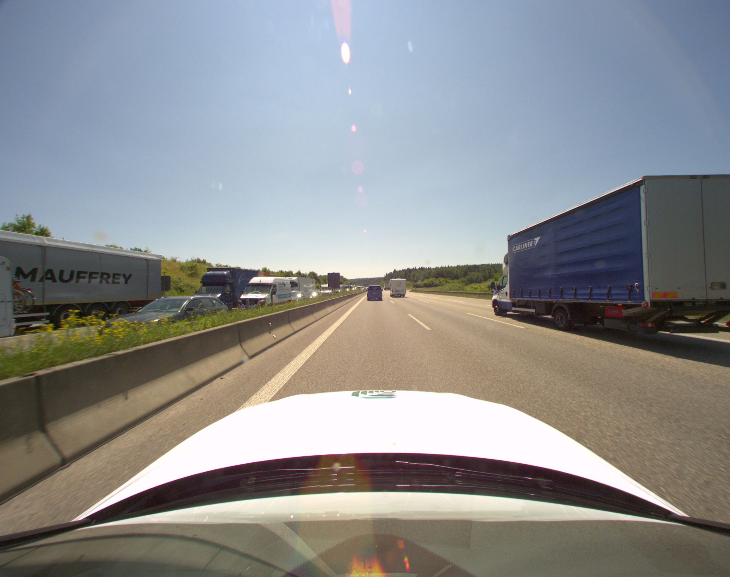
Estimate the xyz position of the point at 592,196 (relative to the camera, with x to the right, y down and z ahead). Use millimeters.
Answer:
(6285, -2503, 7700)

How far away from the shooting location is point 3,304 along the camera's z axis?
7.80 m

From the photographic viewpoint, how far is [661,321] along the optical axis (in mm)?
6775

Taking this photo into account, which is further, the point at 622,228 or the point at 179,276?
the point at 179,276

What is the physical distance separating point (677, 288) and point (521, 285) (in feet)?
19.6

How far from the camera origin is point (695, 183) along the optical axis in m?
5.35

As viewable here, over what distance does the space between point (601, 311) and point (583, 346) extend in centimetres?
223

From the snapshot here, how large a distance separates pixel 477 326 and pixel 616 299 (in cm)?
400

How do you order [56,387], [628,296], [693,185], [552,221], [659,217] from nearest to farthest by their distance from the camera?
1. [56,387]
2. [693,185]
3. [659,217]
4. [628,296]
5. [552,221]

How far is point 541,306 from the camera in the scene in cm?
1157

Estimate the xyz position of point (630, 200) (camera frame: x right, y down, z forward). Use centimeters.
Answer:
(633, -207, 663)

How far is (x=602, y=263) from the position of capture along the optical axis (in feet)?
24.6

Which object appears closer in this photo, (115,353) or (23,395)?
(23,395)

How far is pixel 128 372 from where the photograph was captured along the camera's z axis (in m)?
3.24

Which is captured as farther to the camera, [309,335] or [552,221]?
[552,221]

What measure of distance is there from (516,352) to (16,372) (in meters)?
7.36

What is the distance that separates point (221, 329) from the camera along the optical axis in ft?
17.2

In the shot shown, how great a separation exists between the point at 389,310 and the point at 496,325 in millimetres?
8159

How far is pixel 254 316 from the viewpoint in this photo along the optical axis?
22.6 ft

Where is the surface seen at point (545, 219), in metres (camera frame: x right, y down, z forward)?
(6.34, -2.41, 9.86)

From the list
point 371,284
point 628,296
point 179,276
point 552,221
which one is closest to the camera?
point 628,296

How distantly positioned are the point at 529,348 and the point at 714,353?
11.8 feet

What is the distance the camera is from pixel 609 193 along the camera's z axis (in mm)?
7144
